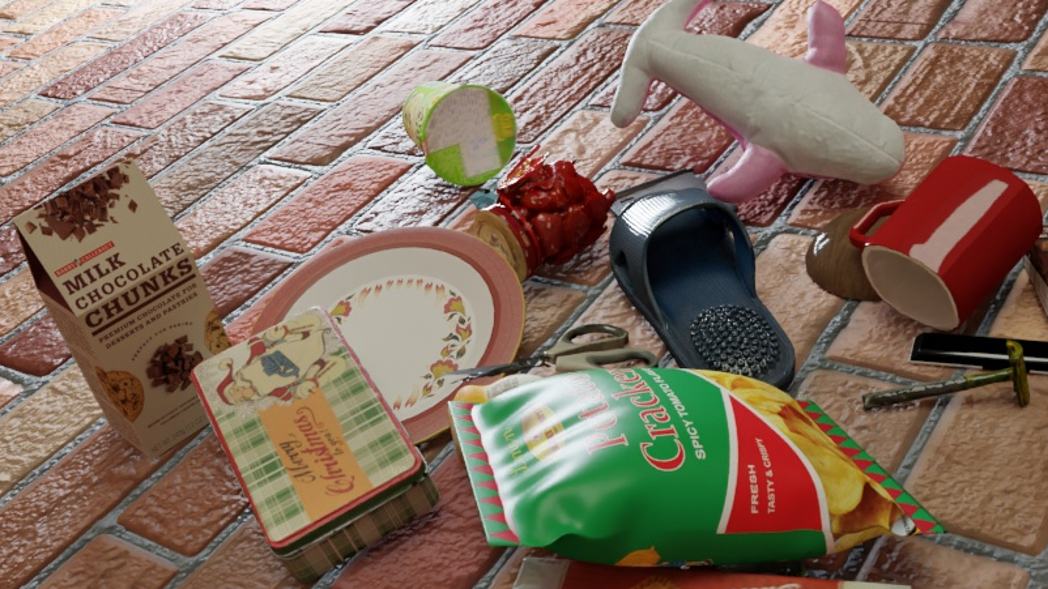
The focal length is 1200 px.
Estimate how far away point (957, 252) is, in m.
0.827
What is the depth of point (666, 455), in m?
0.672
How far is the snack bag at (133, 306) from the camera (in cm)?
90.0
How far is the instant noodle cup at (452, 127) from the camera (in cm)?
119.3
